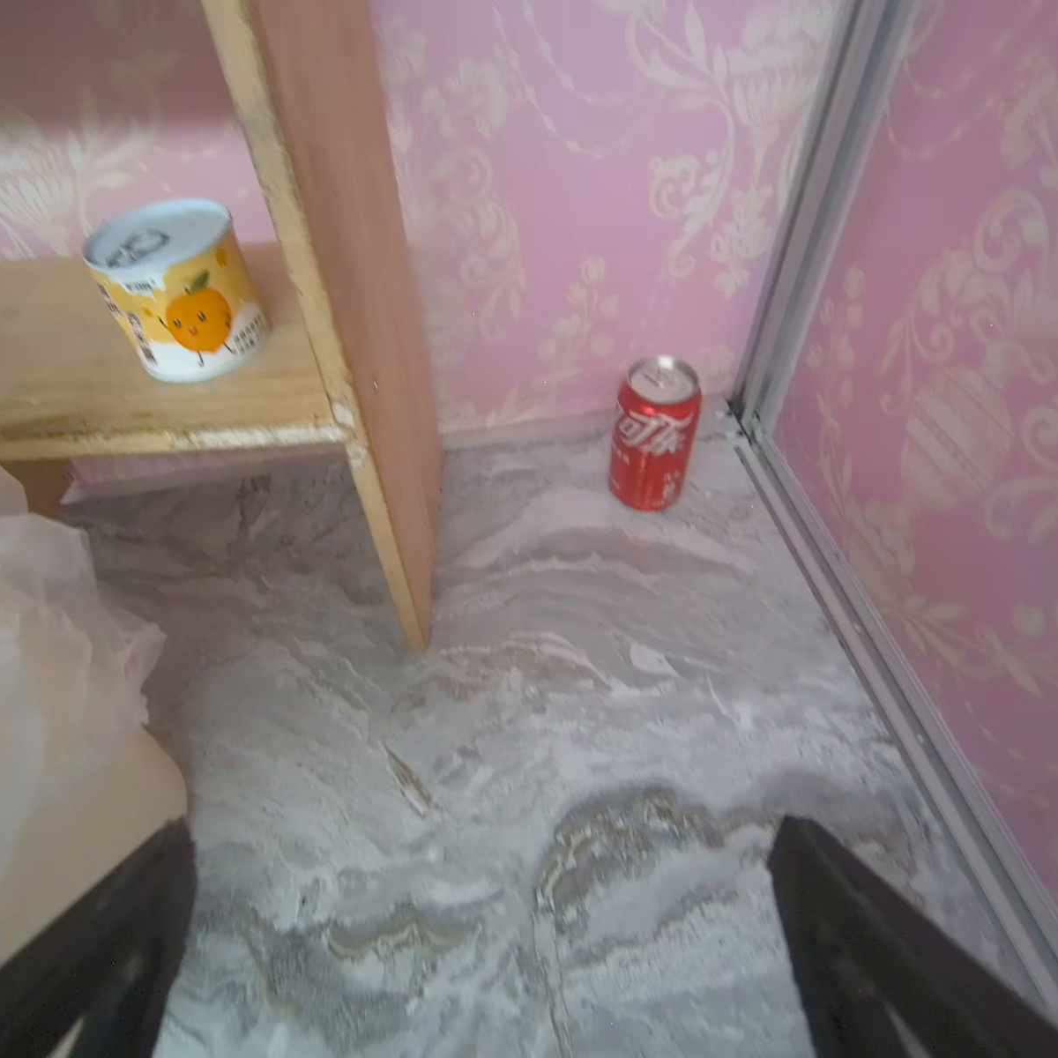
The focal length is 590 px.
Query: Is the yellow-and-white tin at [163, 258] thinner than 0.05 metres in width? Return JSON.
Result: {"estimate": false}
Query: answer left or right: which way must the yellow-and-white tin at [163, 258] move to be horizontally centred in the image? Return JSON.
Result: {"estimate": "right"}
